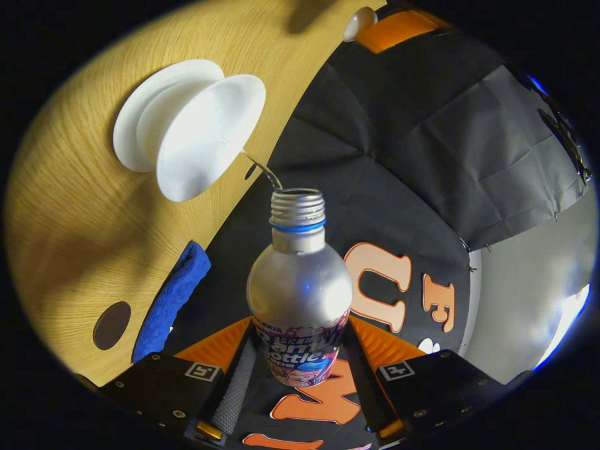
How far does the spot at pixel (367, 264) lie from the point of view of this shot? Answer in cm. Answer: Around 57.7 cm.
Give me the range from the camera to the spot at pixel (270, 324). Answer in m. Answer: 0.091 m or so.
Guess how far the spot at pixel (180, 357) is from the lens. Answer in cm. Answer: Roughly 6.9 cm.
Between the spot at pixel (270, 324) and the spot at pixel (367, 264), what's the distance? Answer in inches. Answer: 21.2 in or so.
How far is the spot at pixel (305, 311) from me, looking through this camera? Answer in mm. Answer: It's roughly 86 mm from the lens.
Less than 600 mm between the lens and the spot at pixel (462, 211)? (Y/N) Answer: N
